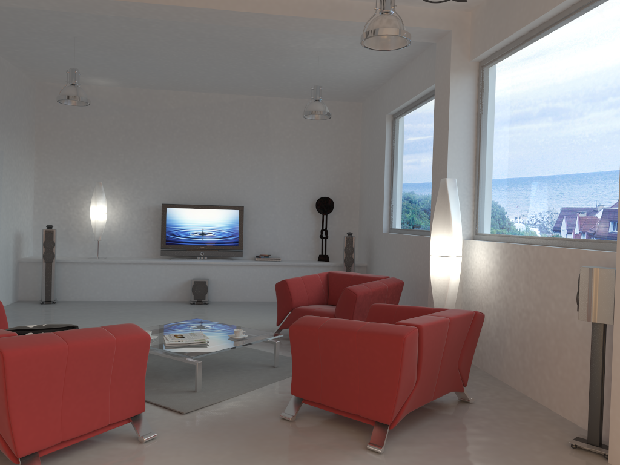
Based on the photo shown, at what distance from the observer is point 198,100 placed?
921 centimetres

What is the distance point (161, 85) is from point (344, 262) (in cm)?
417

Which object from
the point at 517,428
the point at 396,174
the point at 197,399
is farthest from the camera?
the point at 396,174

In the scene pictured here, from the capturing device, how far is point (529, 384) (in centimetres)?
425

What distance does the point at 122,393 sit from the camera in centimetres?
317

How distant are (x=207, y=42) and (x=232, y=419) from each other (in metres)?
4.71

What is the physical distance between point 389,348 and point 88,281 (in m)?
6.58

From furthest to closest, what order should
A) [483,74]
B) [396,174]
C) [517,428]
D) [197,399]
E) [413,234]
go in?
[396,174] → [413,234] → [483,74] → [197,399] → [517,428]

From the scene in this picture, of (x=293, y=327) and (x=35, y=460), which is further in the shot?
(x=293, y=327)

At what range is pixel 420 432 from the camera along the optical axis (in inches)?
137

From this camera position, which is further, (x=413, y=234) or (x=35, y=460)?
(x=413, y=234)

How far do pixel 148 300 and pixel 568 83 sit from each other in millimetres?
6766

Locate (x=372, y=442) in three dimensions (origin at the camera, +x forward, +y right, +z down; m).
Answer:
(3.20, 0.37, 1.25)

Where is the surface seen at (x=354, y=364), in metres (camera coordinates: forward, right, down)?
(3.36, 0.28, 0.83)

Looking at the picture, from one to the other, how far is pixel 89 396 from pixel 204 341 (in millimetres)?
1537

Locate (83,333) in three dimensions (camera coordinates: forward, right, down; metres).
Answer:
(2.96, -1.25, 0.56)

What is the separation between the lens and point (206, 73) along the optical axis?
800 cm

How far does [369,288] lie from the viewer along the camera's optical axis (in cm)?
559

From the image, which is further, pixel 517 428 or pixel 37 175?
pixel 37 175

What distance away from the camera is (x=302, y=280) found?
620 cm

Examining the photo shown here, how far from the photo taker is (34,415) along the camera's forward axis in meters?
2.70

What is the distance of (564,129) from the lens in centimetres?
409

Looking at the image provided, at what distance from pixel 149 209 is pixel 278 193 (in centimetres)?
222
